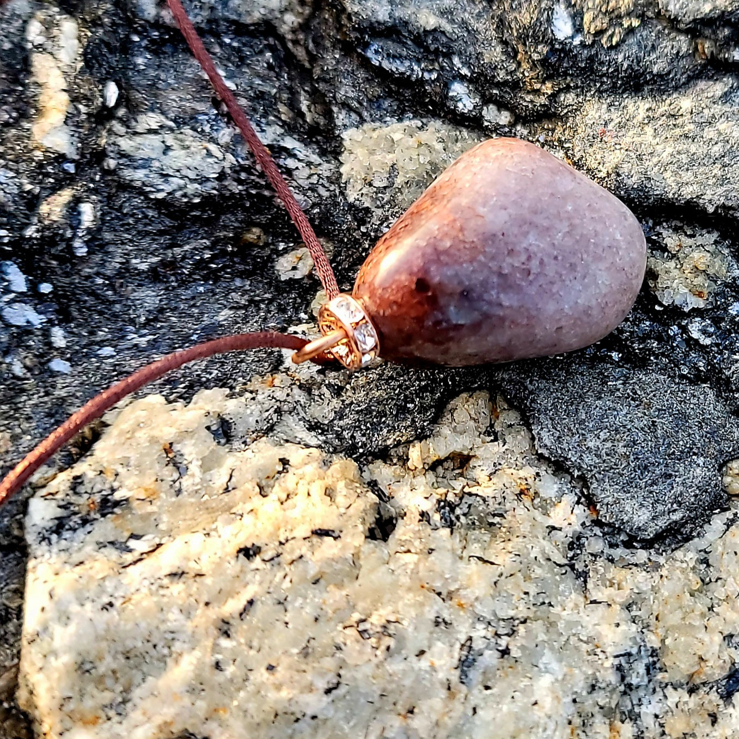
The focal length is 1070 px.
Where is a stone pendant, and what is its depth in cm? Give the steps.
Pixel: (499, 264)
Edges: (322, 324), (635, 220)
Apparent size = √((635 - 322)² + (324 - 220)²) = 330 px
True size ≈ 3.1 cm
Depth = focal length · true size / apparent size = 1070 · 3.1 / 330 = 10.1 cm
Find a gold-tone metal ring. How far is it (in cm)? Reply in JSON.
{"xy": [343, 334], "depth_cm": 10.0}
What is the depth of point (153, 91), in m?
0.11
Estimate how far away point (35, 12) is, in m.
0.11
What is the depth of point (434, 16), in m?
0.11
